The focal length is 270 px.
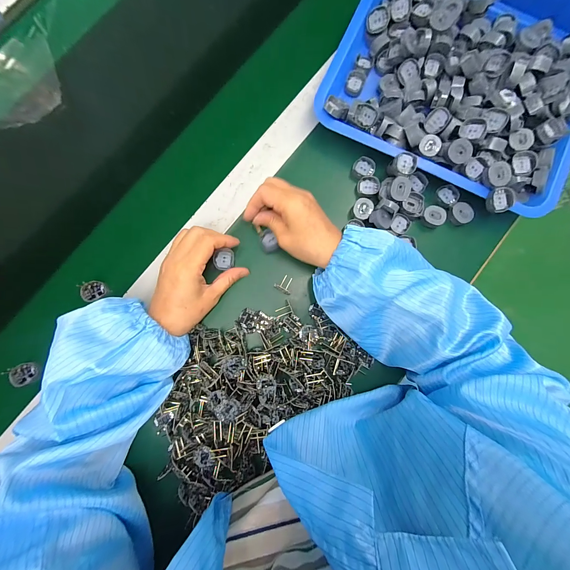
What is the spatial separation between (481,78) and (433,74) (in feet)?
0.190

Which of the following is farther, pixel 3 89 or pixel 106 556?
pixel 3 89

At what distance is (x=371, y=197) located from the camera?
35.7 cm

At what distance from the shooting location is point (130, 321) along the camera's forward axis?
272 millimetres

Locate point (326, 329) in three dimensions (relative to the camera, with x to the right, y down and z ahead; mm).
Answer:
(54, 57, 343)

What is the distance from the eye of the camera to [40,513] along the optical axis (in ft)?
0.794

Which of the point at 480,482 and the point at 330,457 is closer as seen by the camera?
the point at 480,482

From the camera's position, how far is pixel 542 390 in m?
0.222

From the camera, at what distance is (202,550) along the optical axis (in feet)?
0.647

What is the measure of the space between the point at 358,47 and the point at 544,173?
28.9cm

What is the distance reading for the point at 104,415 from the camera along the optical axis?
259 mm

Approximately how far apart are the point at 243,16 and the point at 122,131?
1.475ft

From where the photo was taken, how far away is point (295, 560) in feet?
0.708

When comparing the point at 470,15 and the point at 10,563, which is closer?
the point at 10,563

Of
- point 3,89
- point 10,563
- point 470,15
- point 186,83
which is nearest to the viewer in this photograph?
point 10,563

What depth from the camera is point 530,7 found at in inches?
14.45

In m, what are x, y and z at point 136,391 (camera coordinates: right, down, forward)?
(-0.160, 0.115, 0.286)

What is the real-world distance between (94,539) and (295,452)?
198 mm

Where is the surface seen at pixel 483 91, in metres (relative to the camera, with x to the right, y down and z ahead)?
(0.248, -0.242, 0.331)

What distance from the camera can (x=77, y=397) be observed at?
0.256 metres

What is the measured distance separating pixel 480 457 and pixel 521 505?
32 millimetres

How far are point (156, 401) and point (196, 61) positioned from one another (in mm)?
841

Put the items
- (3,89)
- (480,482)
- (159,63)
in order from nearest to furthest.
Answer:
(480,482)
(3,89)
(159,63)
